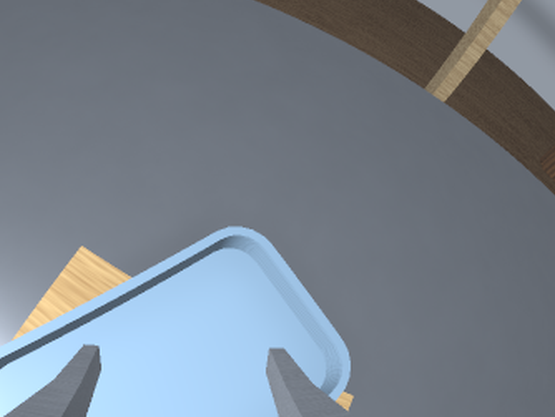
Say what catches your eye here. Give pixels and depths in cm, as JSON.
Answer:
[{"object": "tray", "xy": [178, 348], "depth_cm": 24.6}]

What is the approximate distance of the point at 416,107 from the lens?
1.828ft

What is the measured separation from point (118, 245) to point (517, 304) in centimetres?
52.0

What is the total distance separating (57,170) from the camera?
279mm

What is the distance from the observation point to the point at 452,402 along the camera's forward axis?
314mm

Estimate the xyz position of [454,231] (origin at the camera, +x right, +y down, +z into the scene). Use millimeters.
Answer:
(238, 30, 436)

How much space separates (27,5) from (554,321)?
97.2 centimetres

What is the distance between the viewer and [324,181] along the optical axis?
0.39m

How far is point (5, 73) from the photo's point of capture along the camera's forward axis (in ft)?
1.01

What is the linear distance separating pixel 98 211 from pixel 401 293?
307 millimetres

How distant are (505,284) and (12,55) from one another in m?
0.73

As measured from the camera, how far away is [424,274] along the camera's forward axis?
37.9 centimetres

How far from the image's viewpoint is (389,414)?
0.933ft

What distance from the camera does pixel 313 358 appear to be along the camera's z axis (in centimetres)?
28.2

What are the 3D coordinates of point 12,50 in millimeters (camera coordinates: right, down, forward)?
(-325, -208, 328)
